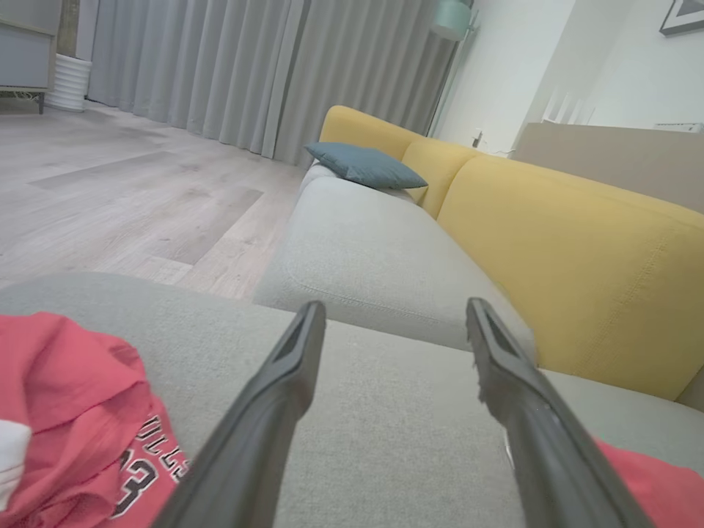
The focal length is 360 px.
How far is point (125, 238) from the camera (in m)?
1.176
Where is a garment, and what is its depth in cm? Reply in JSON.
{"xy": [56, 438], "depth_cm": 18.9}
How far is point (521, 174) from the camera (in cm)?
112.7
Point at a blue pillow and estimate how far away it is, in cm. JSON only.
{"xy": [358, 163], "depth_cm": 164.8}
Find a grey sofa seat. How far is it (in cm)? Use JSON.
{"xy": [368, 257], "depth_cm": 73.4}
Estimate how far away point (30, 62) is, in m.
1.944
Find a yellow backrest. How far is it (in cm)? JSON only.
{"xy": [622, 273], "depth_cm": 65.6}
